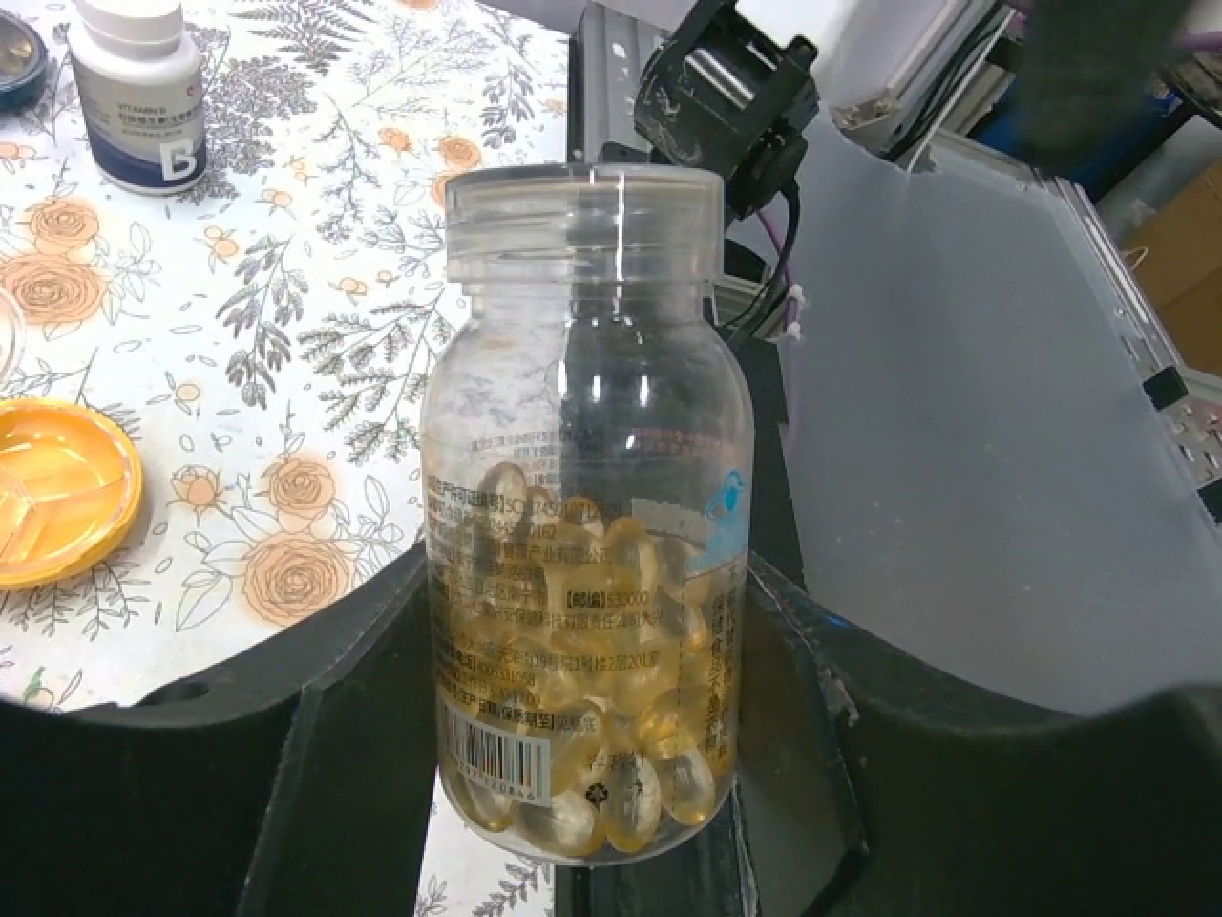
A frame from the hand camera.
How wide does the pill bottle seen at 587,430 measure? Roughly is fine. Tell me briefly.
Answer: 5 centimetres
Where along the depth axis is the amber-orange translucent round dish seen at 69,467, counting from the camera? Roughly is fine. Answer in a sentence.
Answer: I'd say 28 centimetres.
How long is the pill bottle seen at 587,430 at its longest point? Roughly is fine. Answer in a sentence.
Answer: I'd guess 10 centimetres.
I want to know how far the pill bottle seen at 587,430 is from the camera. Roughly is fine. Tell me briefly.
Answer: 10 centimetres from the camera.
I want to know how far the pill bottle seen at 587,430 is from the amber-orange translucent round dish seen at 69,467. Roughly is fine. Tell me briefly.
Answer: approx 27 centimetres
